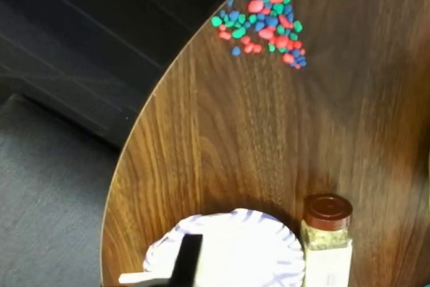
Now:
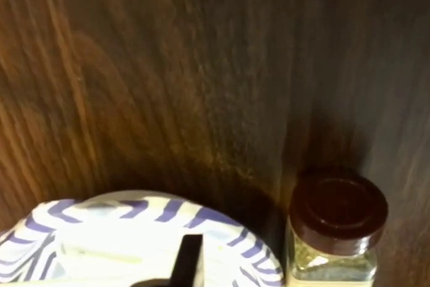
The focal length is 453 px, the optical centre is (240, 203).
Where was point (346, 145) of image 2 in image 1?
[326, 179]
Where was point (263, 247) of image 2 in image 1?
[292, 234]
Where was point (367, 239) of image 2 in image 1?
[345, 220]
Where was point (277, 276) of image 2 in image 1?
[301, 253]
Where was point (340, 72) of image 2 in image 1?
[319, 143]
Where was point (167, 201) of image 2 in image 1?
[246, 210]
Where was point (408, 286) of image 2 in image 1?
[374, 269]
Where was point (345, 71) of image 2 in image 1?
[321, 143]
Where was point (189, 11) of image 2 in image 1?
[252, 123]
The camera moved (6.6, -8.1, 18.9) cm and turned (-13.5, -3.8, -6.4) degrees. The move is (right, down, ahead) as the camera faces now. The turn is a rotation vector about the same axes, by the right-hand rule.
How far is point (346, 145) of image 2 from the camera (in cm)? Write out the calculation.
In image 1: (326, 179)
Lens distortion: small
Without the rotation = (326, 179) rotated by (13.5, 3.8, 6.4) degrees = (370, 80)
Parallax in y = 80 - 145 = -65 px
Pixels from centre = 80 - 203 = -123 px
Depth = (focal length × move down - pixels from centre × move ahead) / parallax = (453 × (-8.1) - (-123) × 18.9) / (-65) = (-3669.3 - (-2324.7)) / (-65) = -1344.6 / (-65) = 20.7 cm
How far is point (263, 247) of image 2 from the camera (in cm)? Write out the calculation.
In image 1: (292, 234)
Lens distortion: small
Without the rotation = (292, 234) rotated by (13.5, 3.8, 6.4) degrees = (326, 134)
Parallax in y = 134 - 247 = -113 px
Pixels from centre = 134 - 203 = -69 px
Depth = (focal length × move down - pixels from centre × move ahead) / parallax = (453 × (-8.1) - (-69) × 18.9) / (-113) = (-3669.3 - (-1304.1)) / (-113) = -2365.2 / (-113) = 20.9 cm
